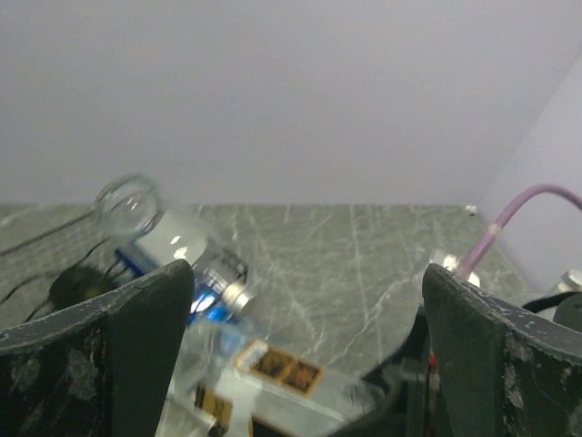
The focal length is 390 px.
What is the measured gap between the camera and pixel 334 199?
2.882 ft

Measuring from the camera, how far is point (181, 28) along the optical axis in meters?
0.582

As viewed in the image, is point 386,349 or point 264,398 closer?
point 264,398

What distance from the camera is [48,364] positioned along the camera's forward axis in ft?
0.239

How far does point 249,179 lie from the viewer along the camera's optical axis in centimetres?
79.2

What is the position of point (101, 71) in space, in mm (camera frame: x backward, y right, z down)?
(-600, -278, -216)

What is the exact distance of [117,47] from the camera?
0.582m

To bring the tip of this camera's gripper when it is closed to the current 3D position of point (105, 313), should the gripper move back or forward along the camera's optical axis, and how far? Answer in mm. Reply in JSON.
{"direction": "back", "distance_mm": 56}

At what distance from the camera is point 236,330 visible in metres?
0.388

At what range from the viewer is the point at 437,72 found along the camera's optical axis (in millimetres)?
715

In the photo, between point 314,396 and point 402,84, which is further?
point 402,84

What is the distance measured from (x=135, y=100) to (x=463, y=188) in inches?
29.54

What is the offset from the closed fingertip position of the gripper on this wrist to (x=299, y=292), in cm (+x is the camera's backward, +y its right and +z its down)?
(-53.7, 1.0, 11.1)

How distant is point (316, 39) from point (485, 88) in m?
0.373

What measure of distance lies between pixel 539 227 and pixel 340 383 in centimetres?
73.1

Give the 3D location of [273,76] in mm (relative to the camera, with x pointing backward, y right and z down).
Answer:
(-658, -28, -235)

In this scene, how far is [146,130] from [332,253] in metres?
0.399

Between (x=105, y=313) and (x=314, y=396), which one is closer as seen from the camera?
(x=105, y=313)

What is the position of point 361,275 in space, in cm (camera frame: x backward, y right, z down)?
(-74.7, 13.7, 10.9)

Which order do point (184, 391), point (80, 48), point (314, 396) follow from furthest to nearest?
point (80, 48) > point (184, 391) > point (314, 396)

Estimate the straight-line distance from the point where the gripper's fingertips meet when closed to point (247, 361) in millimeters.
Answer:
222

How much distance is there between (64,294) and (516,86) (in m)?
0.878

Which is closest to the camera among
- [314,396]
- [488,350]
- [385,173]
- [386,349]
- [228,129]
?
[488,350]

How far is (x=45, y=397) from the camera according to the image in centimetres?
7.2

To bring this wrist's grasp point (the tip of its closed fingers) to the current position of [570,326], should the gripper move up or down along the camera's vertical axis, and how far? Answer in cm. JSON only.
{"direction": "down", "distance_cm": 4.3}

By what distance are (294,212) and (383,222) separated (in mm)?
205

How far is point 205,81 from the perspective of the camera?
2.101 ft
